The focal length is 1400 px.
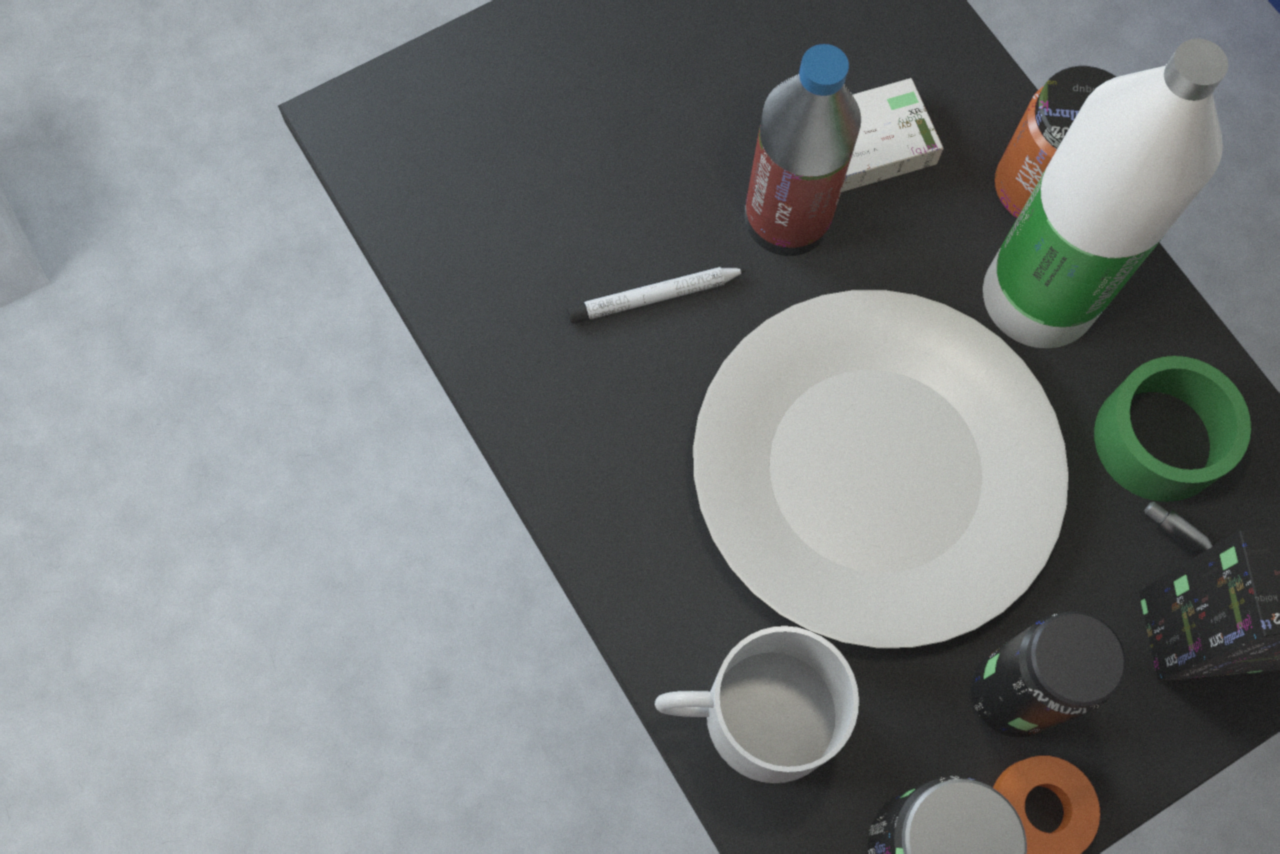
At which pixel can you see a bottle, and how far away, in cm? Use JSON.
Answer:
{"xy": [1108, 197], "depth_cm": 84.6}

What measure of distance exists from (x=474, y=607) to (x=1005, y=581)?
100.6 centimetres

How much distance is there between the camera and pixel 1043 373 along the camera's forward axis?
1.046 m

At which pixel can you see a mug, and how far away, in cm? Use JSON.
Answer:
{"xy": [776, 704], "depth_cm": 95.9}

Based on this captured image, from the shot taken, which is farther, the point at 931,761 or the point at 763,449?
the point at 763,449

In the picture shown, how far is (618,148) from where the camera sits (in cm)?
110.3

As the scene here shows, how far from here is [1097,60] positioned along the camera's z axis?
7.029 ft

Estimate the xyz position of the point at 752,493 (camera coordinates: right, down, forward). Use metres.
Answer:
(0.081, 0.048, 1.003)

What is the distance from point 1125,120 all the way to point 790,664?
0.417 m

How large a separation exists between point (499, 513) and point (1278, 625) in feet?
3.998

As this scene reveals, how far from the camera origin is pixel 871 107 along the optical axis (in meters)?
1.089

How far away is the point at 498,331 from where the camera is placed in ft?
3.446

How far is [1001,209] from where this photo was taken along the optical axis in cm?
109.0

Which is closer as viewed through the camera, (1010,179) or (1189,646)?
(1189,646)

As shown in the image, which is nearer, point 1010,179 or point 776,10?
point 1010,179

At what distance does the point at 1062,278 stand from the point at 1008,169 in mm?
144

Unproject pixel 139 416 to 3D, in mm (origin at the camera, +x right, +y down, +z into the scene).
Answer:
(-693, -15, 1931)

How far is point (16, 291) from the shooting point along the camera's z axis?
1965mm

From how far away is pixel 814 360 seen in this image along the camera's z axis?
1.037m
